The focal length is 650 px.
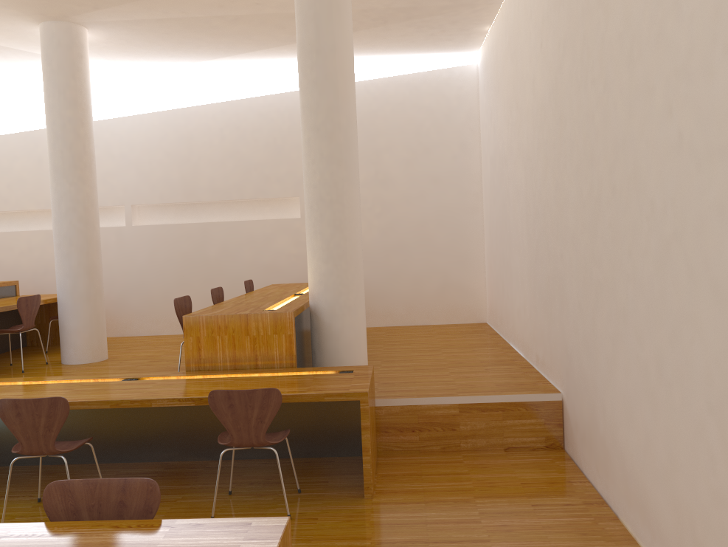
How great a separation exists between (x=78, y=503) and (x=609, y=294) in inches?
99.4

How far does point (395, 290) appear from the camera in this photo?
8027 mm

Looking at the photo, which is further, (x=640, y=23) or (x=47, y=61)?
(x=47, y=61)

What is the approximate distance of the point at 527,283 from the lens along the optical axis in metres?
5.40

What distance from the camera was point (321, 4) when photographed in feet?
15.5

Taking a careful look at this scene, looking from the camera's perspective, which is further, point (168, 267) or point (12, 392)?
point (168, 267)

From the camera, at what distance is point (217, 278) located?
8136 mm

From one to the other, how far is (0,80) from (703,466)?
8662 millimetres

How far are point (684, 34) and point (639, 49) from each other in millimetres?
427

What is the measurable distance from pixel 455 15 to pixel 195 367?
4126 mm

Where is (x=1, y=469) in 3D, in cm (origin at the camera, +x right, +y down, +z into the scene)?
(-246, 133, 446)

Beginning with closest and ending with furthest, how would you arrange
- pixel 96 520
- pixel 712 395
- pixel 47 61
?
pixel 96 520 < pixel 712 395 < pixel 47 61

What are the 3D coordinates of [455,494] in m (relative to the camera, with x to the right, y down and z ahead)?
(0.51, 1.23, 3.66)

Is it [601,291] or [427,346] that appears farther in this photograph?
[427,346]

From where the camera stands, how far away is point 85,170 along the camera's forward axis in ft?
20.7

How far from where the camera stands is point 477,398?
4353 mm

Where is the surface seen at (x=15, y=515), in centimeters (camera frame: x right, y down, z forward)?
(-194, 134, 365)

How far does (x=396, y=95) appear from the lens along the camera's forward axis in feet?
25.9

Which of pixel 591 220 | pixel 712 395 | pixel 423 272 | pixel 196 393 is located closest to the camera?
pixel 712 395

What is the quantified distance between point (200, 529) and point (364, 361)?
10.0ft

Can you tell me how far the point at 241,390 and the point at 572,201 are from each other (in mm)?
2204

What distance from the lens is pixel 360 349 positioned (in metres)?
4.91

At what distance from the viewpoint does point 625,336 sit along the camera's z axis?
306cm
